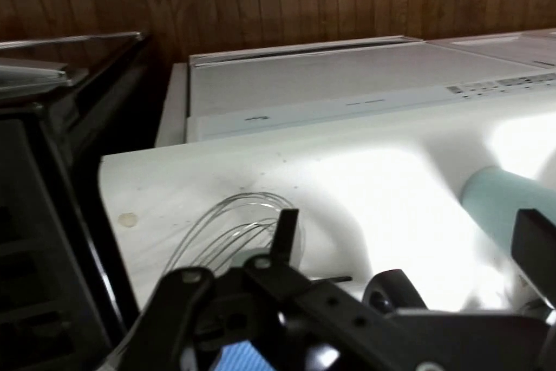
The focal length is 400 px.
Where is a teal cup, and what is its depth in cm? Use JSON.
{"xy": [499, 193], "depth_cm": 36.1}
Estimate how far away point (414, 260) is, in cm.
42.2
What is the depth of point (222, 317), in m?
0.111
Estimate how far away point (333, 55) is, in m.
0.964
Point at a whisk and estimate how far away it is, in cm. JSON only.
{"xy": [259, 206], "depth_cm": 33.2}
